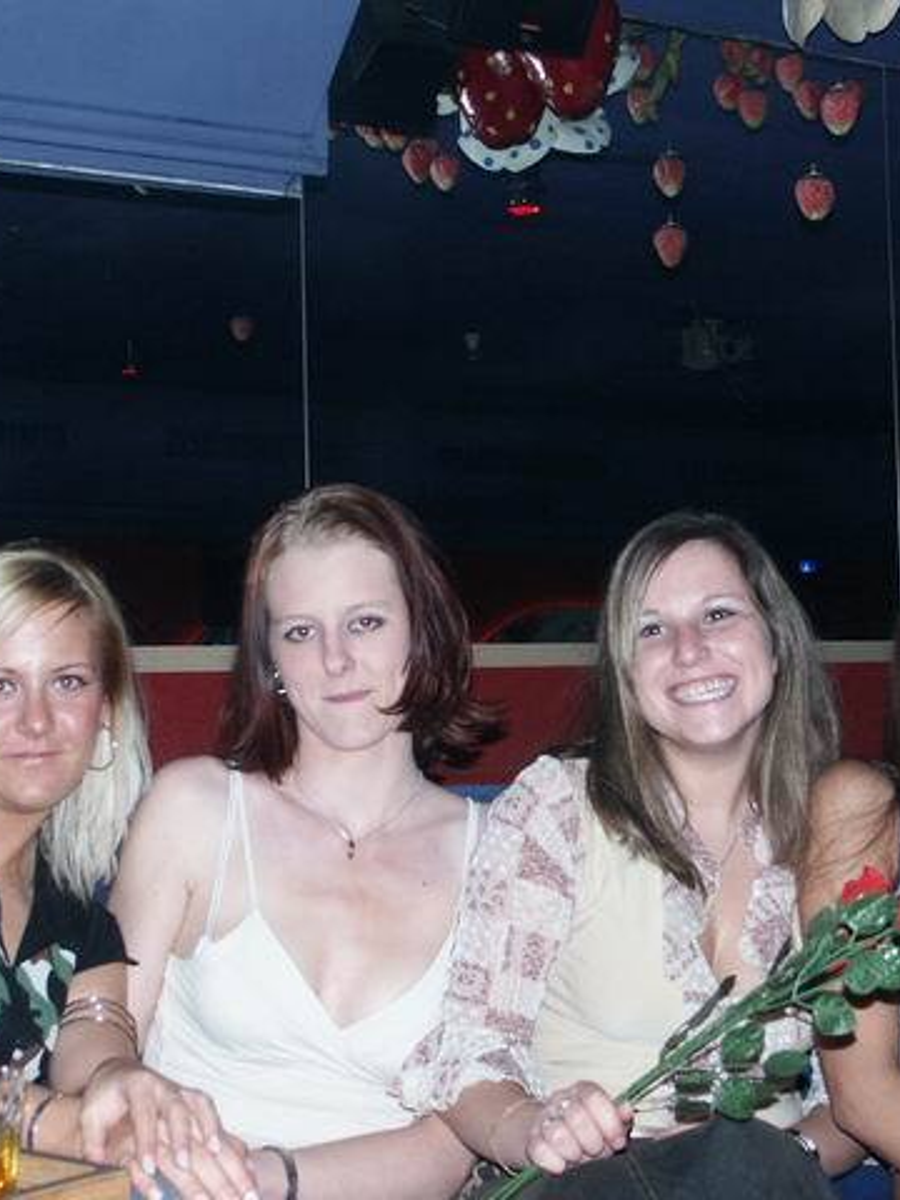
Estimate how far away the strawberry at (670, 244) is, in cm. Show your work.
Endpoints: (670, 220), (670, 269)
Physical span ≈ 6.8 cm
Span in pixels = 269 - 220 = 49 px
Focal length ≈ 1850 px
Depth = focal length × physical span / span in pixels = 1850 × 6.8 / 49 = 256.7 cm
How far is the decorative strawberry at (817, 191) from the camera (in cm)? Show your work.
Endpoints: (814, 166), (814, 223)
Physical span ≈ 6.9 cm
Span in pixels = 223 - 166 = 57 px
Depth = focal length × physical span / span in pixels = 1850 × 6.9 / 57 = 223.9 cm
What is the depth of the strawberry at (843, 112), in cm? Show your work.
Endpoints: (841, 80), (841, 137)
Physical span ≈ 6.4 cm
Span in pixels = 137 - 80 = 57 px
Depth = focal length × physical span / span in pixels = 1850 × 6.4 / 57 = 207.7 cm
